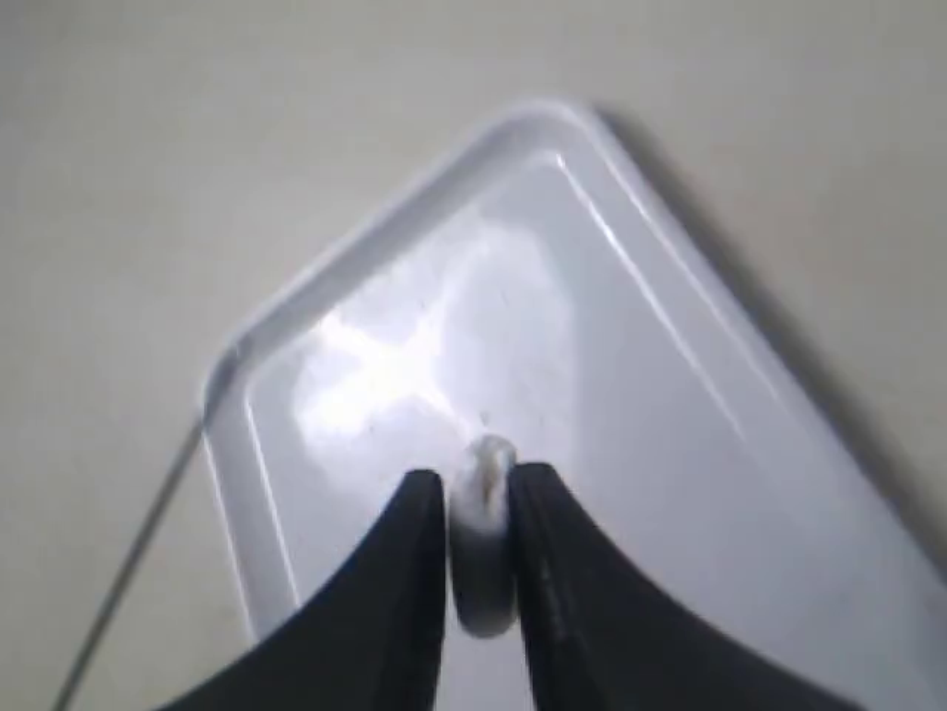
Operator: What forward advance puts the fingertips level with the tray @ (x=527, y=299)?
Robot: 111 millimetres.
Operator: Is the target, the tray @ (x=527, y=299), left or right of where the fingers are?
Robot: Right.
